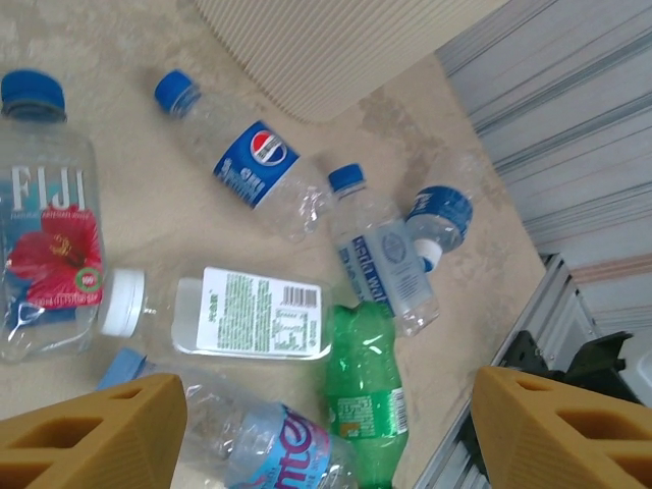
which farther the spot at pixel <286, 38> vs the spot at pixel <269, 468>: the spot at pixel <286, 38>
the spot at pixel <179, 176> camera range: 0.308 metres
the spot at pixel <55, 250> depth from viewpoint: 0.194 metres
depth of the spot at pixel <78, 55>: 0.286 metres
